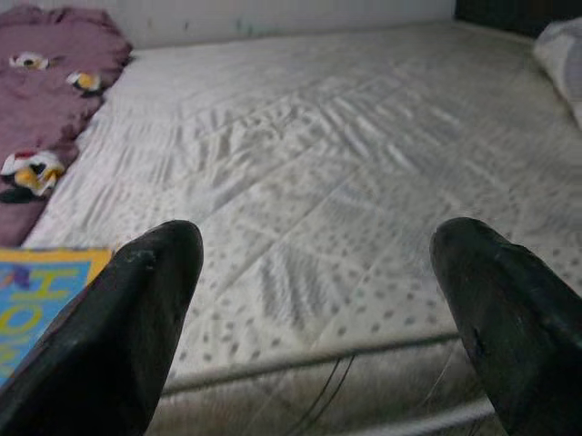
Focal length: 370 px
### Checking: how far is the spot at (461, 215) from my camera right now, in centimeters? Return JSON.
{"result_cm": 41.2}

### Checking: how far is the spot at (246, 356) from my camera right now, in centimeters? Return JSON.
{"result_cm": 28.8}

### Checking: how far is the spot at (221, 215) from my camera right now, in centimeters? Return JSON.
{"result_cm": 44.3}

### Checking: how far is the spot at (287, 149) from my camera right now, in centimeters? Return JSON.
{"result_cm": 58.2}

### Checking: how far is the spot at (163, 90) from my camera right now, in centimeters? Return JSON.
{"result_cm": 88.2}

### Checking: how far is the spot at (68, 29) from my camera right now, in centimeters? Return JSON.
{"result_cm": 114.8}

